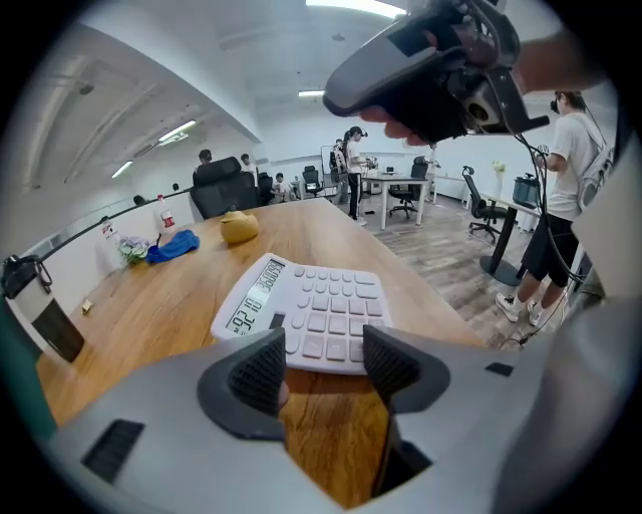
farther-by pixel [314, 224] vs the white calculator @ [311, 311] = 0.9 feet
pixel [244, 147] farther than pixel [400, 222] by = 3.2 feet
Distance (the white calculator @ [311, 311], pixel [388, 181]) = 7.1 feet
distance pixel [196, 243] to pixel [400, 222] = 8.9 feet
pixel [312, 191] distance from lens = 13.8 feet
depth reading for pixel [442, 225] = 7.0 feet
